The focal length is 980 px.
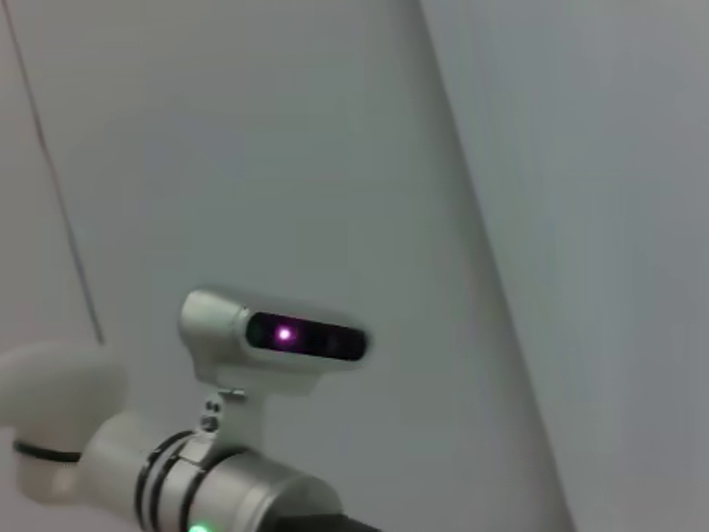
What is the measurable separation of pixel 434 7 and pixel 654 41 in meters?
0.267

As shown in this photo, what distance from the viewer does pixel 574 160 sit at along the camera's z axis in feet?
2.514

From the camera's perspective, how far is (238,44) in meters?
0.862

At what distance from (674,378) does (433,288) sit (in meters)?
0.245

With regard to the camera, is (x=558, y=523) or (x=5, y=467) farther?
(x=558, y=523)

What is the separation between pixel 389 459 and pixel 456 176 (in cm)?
26.9

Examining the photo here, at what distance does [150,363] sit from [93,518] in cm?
13.1

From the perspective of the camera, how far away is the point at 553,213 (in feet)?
2.662

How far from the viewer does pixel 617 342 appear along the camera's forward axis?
78.5 centimetres

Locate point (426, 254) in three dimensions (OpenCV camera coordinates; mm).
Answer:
(67, -11, 906)

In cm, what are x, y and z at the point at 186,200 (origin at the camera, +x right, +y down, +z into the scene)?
(-14.2, -5.5, 83.6)

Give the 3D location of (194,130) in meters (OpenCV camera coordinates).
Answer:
(-0.136, -0.115, 0.844)

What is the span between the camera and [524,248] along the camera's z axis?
33.95 inches

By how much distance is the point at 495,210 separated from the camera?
2.912 ft

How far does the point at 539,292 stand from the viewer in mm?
861

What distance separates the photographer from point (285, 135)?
869 millimetres

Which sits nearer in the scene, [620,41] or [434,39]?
[620,41]

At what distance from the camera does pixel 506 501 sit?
91.5 centimetres

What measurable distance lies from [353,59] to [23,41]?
11.03 inches

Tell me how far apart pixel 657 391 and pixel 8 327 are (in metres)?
0.510
